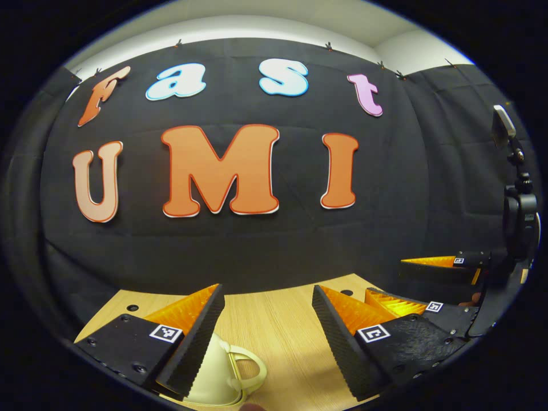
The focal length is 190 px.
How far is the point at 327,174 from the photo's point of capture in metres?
0.687

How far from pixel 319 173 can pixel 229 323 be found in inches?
27.47

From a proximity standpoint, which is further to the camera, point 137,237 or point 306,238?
point 306,238

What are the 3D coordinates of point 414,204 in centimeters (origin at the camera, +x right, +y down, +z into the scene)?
(54.9, -1.0, 55.8)

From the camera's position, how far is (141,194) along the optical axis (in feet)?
1.668

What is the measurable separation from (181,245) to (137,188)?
0.281 m

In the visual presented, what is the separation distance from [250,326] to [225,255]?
0.305m

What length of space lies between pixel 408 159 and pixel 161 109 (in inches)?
37.62

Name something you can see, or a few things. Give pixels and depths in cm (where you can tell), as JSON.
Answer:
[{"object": "small cream suitcase", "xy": [216, 377]}, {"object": "looped handle", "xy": [248, 368]}, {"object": "wooden table", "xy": [275, 337], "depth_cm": 41.6}]

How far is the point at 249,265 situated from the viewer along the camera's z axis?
2.183ft

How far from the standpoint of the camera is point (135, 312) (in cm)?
41.4

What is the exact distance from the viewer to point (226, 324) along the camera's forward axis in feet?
1.557

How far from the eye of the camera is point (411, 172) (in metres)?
0.562

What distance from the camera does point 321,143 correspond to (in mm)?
656

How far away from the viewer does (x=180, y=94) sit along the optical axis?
47.0 centimetres

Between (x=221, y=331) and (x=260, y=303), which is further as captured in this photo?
(x=260, y=303)

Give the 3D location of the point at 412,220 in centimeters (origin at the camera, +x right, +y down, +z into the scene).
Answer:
(55.1, 6.4, 56.8)
